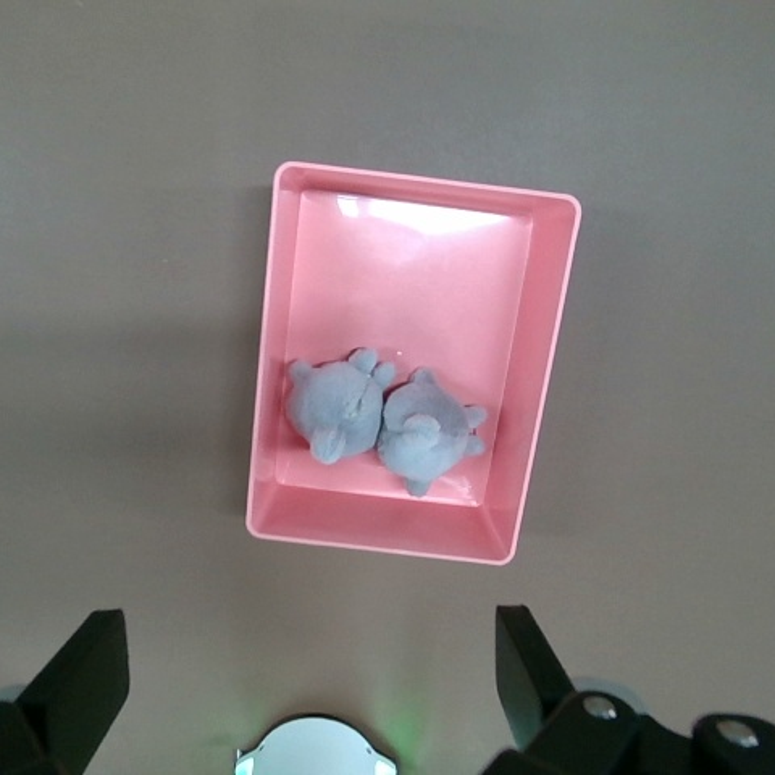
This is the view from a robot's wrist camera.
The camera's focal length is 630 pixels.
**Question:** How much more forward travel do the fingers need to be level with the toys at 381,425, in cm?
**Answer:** 43.2

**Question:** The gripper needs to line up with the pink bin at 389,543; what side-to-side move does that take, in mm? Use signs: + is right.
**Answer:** 49

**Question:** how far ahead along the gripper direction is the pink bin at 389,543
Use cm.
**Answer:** 40.1

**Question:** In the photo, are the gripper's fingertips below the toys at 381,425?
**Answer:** yes

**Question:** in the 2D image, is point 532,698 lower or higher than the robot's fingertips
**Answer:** lower

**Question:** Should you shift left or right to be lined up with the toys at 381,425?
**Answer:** right

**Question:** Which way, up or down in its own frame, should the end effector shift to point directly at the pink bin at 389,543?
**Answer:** down

